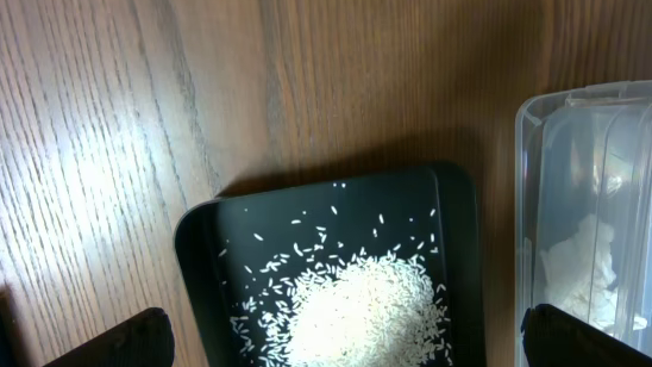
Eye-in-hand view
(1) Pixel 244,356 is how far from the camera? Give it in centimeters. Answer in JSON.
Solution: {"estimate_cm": 29.2}
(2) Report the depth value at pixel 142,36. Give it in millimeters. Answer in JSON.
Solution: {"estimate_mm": 239}
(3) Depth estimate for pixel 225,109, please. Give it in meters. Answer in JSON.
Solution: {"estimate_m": 0.254}
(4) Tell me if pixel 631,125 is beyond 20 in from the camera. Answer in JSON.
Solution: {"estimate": false}
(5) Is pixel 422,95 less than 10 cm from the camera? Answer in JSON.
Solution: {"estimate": false}
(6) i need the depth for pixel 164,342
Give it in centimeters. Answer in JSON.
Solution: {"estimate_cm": 9.5}
